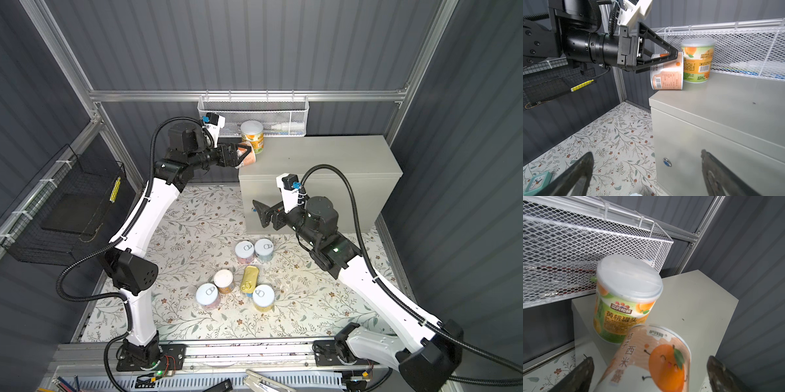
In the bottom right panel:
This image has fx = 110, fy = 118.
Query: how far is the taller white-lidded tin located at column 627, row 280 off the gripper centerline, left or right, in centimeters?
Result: 2.1 centimeters to the left
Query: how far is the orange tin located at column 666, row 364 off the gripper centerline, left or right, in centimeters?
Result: 1.3 centimeters to the right
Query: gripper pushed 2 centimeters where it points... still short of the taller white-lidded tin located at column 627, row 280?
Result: yes
